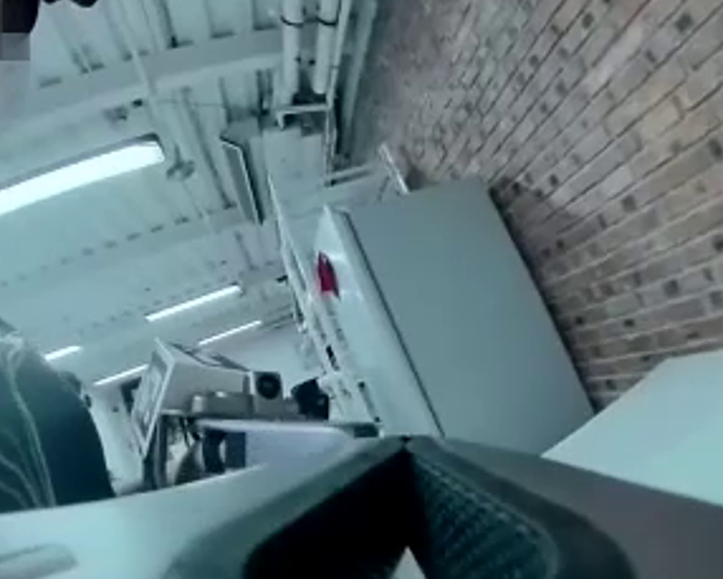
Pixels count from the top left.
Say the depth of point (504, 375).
3.4 feet.
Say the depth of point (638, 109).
2.2 feet.
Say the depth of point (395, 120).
5.8 feet.
